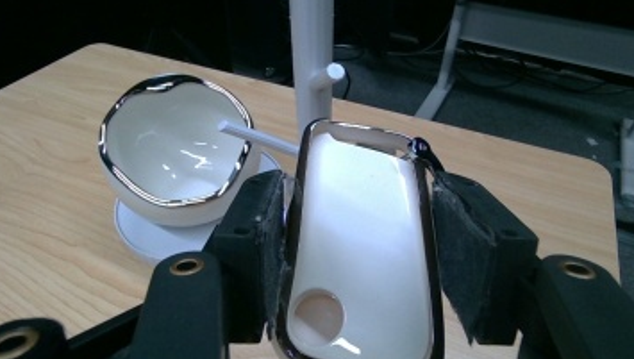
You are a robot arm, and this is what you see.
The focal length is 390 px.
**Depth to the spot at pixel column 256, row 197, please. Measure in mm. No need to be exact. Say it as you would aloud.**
ninety millimetres

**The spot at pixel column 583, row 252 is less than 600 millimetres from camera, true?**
yes

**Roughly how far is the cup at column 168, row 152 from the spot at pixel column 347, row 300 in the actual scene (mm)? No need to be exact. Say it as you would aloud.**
three hundred thirty-three millimetres

